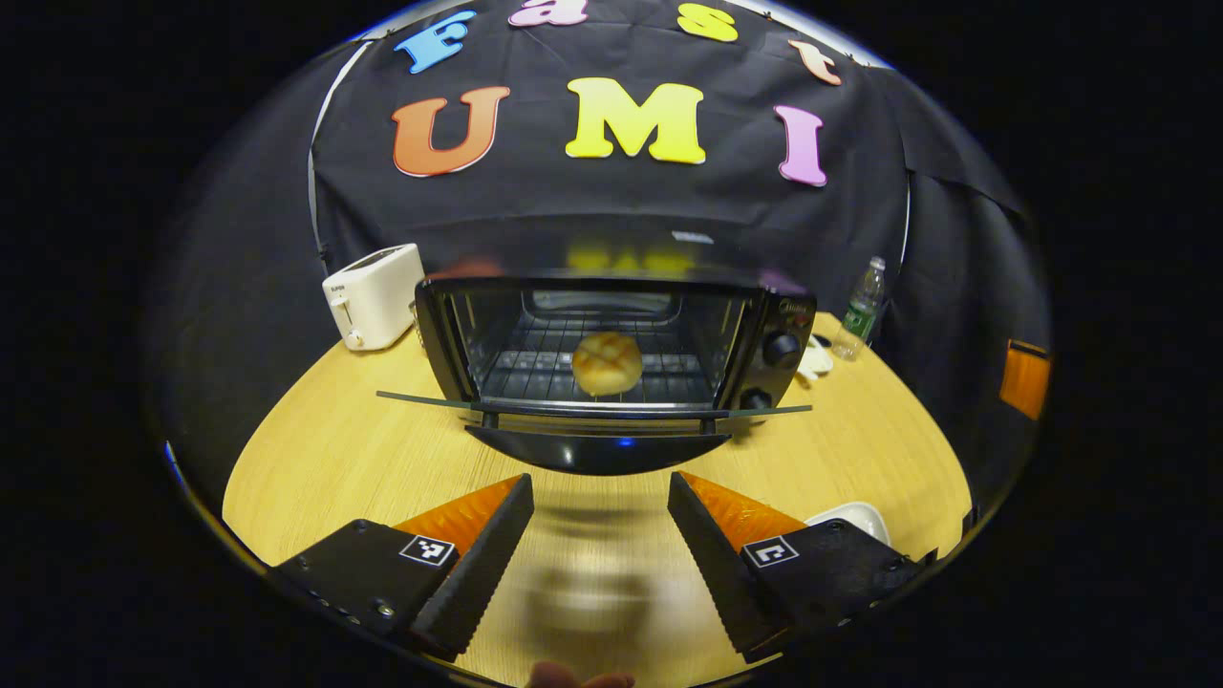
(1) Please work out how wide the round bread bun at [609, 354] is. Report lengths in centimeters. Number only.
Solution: 5.9
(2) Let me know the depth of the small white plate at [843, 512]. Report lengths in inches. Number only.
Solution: 6.9
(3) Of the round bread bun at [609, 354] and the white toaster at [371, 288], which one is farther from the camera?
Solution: white toaster
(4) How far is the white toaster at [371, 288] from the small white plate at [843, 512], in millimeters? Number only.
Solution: 671
